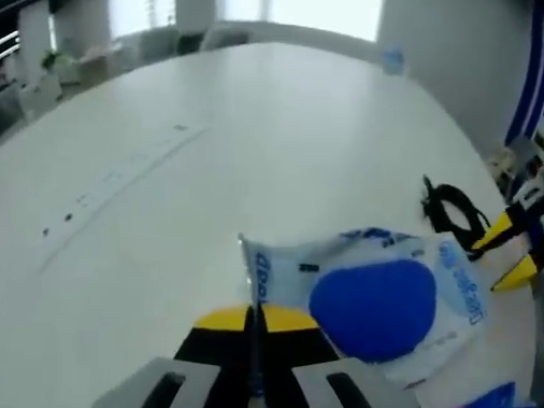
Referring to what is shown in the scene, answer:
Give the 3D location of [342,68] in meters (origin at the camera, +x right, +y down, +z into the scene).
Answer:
(0.319, -0.591, 0.842)

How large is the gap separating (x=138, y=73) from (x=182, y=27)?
2.431 metres

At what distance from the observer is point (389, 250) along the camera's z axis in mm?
173

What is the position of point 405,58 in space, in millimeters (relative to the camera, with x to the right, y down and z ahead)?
(1263, -1329, 1516)

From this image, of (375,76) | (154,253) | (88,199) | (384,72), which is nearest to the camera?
(154,253)

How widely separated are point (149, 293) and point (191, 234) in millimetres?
60

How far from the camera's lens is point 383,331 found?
118 millimetres

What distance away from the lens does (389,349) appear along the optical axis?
0.110 meters

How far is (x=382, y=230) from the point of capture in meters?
0.183

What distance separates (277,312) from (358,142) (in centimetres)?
29.7

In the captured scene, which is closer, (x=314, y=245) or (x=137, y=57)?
(x=314, y=245)

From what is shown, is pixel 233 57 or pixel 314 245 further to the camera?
pixel 233 57

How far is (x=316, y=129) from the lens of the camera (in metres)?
0.334

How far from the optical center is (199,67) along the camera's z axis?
0.618 m

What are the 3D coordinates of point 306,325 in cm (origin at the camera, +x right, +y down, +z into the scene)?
(1.5, 5.0, 8.4)

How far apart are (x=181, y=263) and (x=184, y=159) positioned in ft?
0.443

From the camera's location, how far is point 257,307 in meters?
0.111

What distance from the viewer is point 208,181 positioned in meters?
0.224

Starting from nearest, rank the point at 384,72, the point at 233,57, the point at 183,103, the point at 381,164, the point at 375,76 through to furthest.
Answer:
the point at 381,164 < the point at 183,103 < the point at 233,57 < the point at 375,76 < the point at 384,72

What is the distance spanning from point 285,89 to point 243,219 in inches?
15.36

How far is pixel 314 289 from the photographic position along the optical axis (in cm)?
13.9

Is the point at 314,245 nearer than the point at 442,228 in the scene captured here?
Yes

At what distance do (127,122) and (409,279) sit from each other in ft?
1.436
